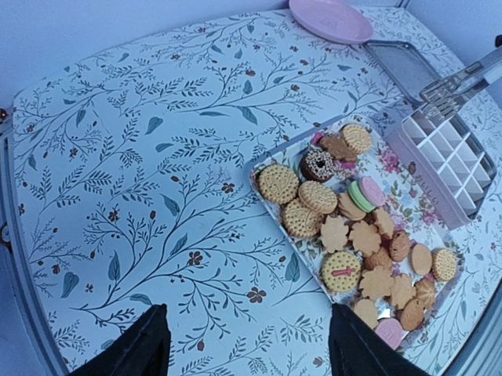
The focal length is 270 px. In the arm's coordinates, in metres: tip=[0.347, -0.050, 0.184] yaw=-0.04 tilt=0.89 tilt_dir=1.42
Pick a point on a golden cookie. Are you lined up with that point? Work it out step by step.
Golden cookie: pixel (316, 196)
Spot straight below the gripper: (225, 307)
Error right in the picture: about 0.097 m
Error up in the picture: about 0.120 m
Picture right, in the arm's axes = (cos(yaw), sin(yaw)) = (cos(-0.04), sin(-0.04)) = (0.999, -0.040)
Picture up, in the arm's axes = (-sin(yaw), cos(yaw)) = (0.040, 0.999)
Move = error right * picture right + error up * picture up = 0.097 * (0.999, -0.040) + 0.120 * (0.040, 0.999) = (0.102, 0.116) m
Target = tip + move = (0.347, -0.050) + (0.102, 0.116) = (0.449, 0.066) m
Distance to move = sqrt(0.102^2 + 0.116^2) = 0.154 m
Lined up (within 0.02 m)? 0.154 >= 0.02, so no
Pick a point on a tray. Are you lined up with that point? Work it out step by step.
Tray: pixel (409, 205)
Spot straight below the gripper: (225, 307)
Error right in the picture: about 0.252 m
Error up in the picture: about 0.120 m
Picture right, in the arm's axes = (cos(yaw), sin(yaw)) = (cos(-0.04), sin(-0.04)) = (0.999, -0.040)
Picture up, in the arm's axes = (-sin(yaw), cos(yaw)) = (0.040, 0.999)
Move = error right * picture right + error up * picture up = 0.252 * (0.999, -0.040) + 0.120 * (0.040, 0.999) = (0.257, 0.110) m
Target = tip + move = (0.347, -0.050) + (0.257, 0.110) = (0.604, 0.060) m
Distance to move = sqrt(0.257^2 + 0.110^2) = 0.280 m
Lined up (within 0.02 m)? 0.280 >= 0.02, so no
